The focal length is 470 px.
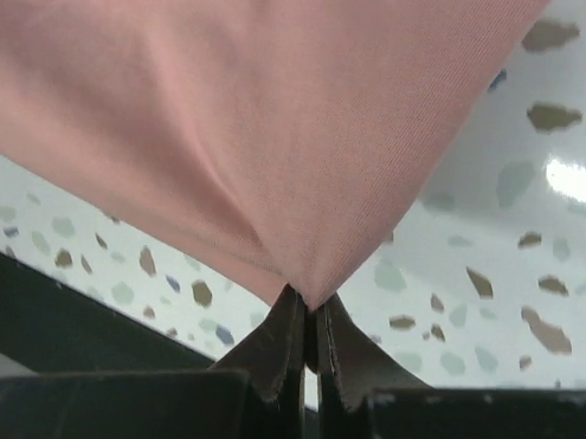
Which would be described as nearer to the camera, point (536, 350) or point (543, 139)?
point (543, 139)

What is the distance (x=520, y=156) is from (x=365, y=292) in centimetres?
10.2

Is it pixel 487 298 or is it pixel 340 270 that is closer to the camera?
pixel 340 270

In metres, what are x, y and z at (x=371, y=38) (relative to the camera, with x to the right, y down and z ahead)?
(0.027, -0.062, 0.159)

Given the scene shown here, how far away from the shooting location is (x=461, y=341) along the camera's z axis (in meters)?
0.232

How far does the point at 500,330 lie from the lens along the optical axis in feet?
0.727

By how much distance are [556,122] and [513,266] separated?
67mm

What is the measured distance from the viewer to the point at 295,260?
129 mm

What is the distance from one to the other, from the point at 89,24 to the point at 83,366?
27.4 centimetres

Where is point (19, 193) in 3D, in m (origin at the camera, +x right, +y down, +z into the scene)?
(-0.181, -0.017, 0.316)

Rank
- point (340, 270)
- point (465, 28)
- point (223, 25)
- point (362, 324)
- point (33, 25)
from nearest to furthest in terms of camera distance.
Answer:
point (340, 270) → point (465, 28) → point (223, 25) → point (33, 25) → point (362, 324)

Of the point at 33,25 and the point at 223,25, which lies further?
the point at 33,25

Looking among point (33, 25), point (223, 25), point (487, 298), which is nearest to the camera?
point (223, 25)

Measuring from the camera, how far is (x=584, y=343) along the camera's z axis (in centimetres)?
20.8

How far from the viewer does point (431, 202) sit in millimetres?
209

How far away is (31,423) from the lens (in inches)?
1.25

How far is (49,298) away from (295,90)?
10.97 inches

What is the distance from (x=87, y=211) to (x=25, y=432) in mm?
290

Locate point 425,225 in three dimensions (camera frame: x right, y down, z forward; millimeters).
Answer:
(62, 3, 215)

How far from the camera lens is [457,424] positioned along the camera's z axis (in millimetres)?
30

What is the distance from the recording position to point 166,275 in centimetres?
29.5

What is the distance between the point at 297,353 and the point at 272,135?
0.090 m

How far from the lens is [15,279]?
35.6cm
